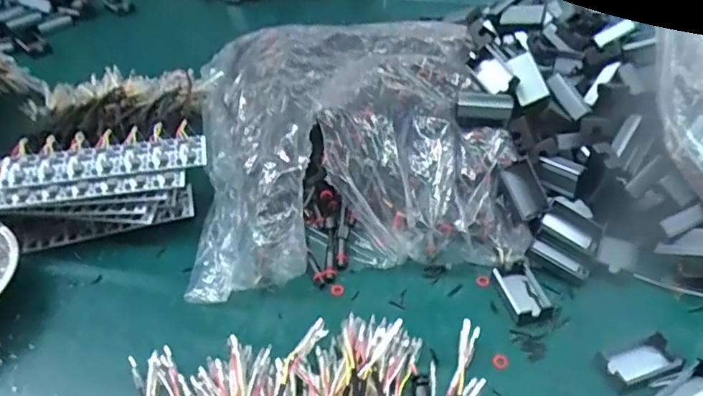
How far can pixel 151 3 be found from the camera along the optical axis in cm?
90.0

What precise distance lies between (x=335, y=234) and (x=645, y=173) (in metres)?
0.281

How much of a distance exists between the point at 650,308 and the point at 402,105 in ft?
0.848

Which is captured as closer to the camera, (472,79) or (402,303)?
(402,303)

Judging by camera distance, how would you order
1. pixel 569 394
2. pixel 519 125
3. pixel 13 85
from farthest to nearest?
1. pixel 13 85
2. pixel 519 125
3. pixel 569 394

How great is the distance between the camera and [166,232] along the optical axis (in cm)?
52.5

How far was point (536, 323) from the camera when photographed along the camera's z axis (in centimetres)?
44.3

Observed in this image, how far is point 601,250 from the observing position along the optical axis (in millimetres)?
492

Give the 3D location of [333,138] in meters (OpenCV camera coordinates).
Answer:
(-0.014, -0.049, 0.464)

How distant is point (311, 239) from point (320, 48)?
20.7cm

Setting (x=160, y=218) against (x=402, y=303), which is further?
(x=160, y=218)

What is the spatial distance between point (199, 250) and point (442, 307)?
216 millimetres

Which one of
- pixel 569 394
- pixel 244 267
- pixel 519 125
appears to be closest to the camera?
pixel 569 394

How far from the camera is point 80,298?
1.556 feet

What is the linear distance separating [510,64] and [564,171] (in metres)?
0.113

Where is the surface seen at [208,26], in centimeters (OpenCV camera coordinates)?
(-23.9, -28.6, 94.2)

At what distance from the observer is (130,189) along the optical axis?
0.487 m

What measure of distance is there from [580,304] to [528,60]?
23.1 centimetres

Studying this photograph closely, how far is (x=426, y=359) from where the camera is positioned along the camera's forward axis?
423mm

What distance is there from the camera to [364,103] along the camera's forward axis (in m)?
0.484

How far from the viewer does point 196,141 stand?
522 millimetres

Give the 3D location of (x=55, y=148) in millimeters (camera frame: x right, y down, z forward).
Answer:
(-262, -44, 500)
